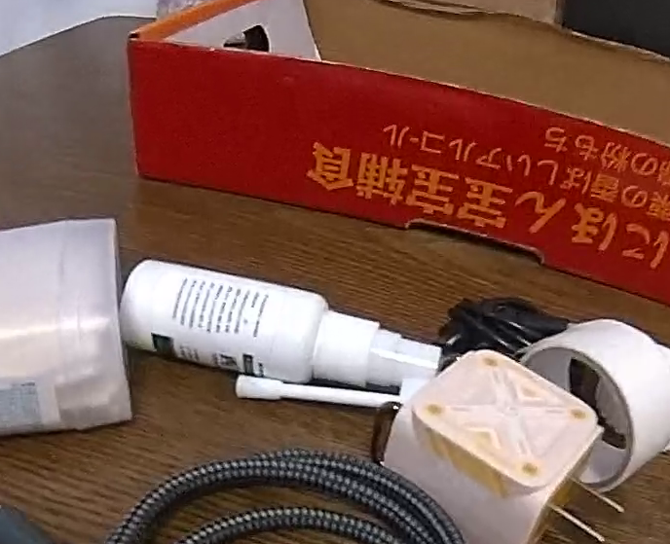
### Please report the distance between the lens and the point at (21, 488). Roughly is fine.
~0.18 m

### Let me check the distance from the point at (491, 368) to the point at (319, 445). Roughly is fine.
~0.05 m

### Give the range difference of the point at (638, 248) relative to the point at (144, 539). Roughly is fine.
~0.13 m

### distance camera the point at (592, 64)
Roughly is fine.
~0.46 m

### Let me know the depth of the point at (319, 445). Roughly is fine.
~0.20 m

